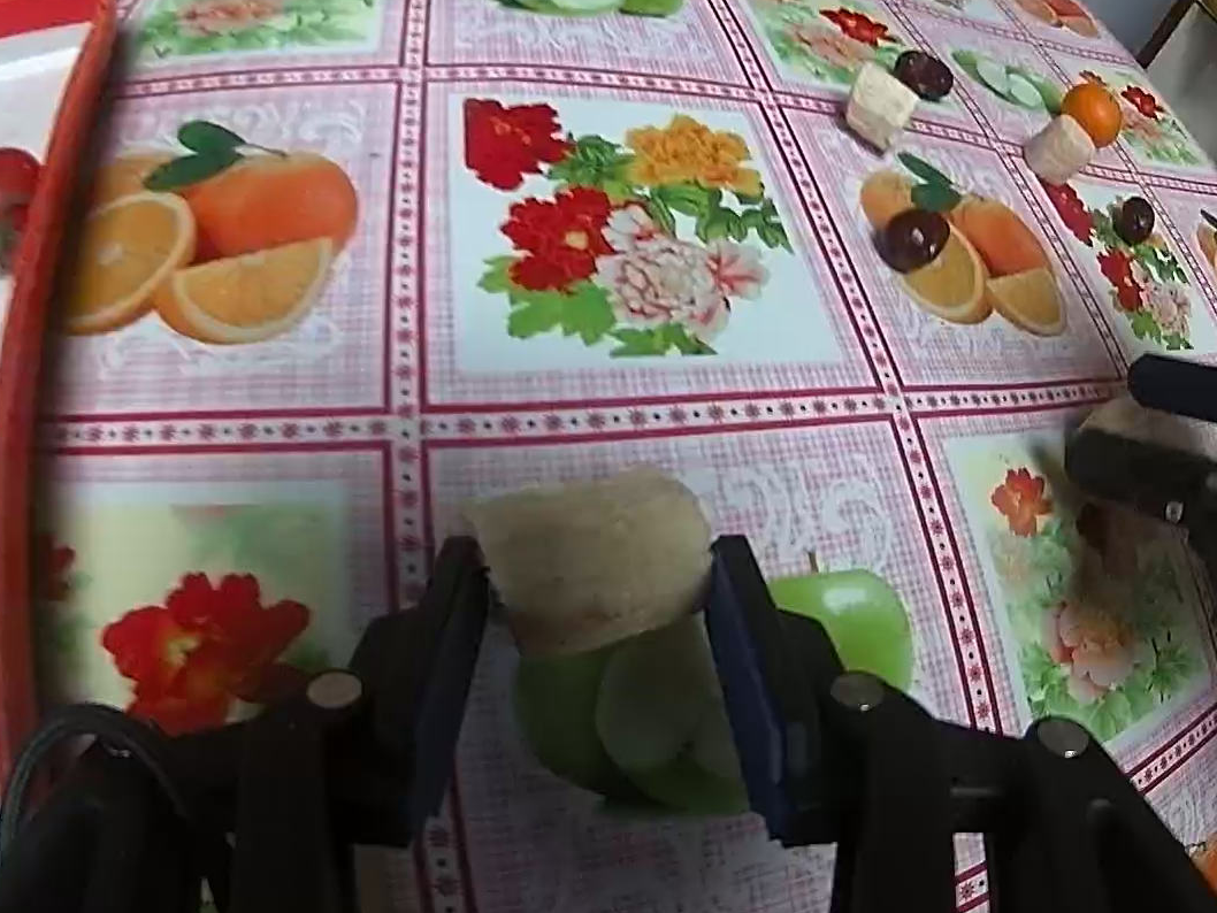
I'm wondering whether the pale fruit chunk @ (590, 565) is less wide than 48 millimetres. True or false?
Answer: True
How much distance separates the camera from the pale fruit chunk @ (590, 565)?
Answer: Approximately 106 millimetres
